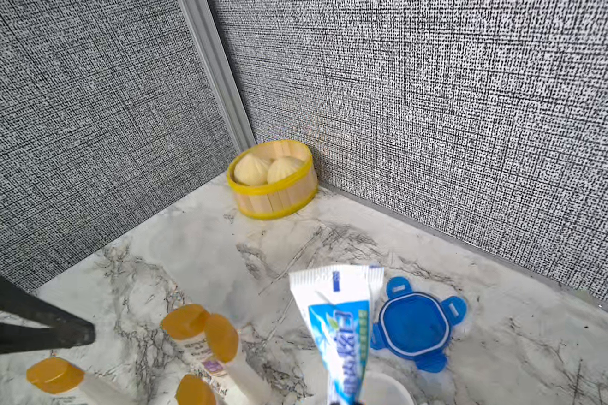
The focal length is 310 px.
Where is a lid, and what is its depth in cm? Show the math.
Location: (55, 376)
Endpoints: (34, 364), (75, 387)
Apparent size = √((75 - 34)² + (387 - 364)²) = 47 px
Actual size ≈ 4.2 cm
Depth = focal length · actual size / apparent size = 310 · 4.2 / 47 = 27.7 cm
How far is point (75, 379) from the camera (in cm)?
27.8
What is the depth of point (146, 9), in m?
0.562
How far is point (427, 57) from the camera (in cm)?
37.9
